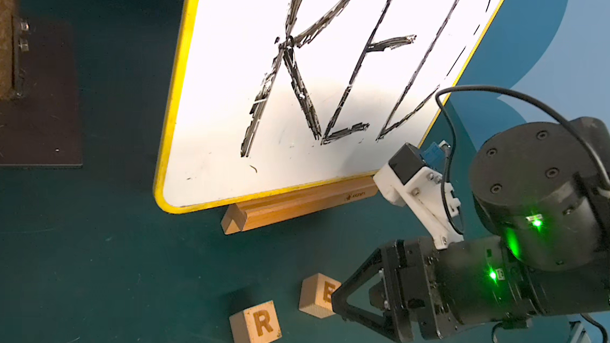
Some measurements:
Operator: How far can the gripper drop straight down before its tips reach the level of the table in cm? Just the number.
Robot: 23.3
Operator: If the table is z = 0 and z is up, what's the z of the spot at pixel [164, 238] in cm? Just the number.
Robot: 0.0
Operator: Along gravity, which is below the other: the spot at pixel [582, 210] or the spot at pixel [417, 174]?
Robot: spot at pixel [417, 174]
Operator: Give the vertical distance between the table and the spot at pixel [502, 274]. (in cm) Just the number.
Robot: 19.1
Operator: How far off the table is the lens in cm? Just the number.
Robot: 31.9
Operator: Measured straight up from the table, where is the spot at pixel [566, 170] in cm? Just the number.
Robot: 26.4
